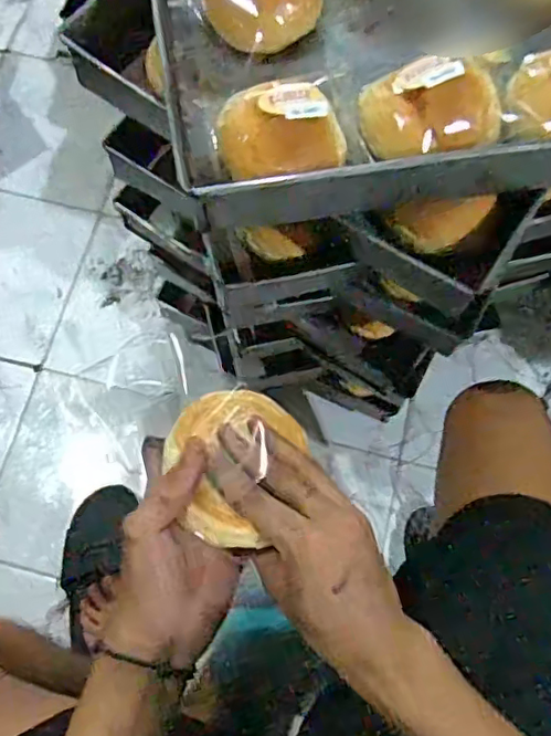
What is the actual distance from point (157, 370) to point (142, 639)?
818 millimetres

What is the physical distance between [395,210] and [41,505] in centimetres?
80.9

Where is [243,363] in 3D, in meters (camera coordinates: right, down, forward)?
(-0.049, -0.008, 0.971)

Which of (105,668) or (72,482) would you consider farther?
(72,482)

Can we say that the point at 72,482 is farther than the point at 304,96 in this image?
Yes

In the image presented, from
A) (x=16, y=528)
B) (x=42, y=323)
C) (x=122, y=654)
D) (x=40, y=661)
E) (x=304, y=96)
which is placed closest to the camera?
(x=122, y=654)

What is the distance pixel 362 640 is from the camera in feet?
1.243

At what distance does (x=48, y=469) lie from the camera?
1.089m

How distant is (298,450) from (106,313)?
2.679ft

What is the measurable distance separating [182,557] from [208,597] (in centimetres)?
2.9

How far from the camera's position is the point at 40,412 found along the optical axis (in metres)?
1.111

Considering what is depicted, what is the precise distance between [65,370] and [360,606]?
86.9 centimetres

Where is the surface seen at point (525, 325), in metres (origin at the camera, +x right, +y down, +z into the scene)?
(0.433, -0.075, 1.135)

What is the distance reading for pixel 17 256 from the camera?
121.0cm

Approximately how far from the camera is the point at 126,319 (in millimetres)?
1161

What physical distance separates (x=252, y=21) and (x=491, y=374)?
77.9 centimetres

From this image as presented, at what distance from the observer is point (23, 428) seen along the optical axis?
1.104 metres

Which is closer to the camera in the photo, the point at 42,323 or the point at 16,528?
the point at 16,528

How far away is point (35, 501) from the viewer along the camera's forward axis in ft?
3.517

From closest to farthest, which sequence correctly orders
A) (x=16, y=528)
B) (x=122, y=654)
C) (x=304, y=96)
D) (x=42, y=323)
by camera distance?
(x=122, y=654) → (x=304, y=96) → (x=16, y=528) → (x=42, y=323)

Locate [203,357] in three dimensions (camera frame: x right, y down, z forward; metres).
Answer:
(-0.130, -0.020, 1.171)

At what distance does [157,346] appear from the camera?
1.165 metres

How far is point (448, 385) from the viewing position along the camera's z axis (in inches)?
43.77
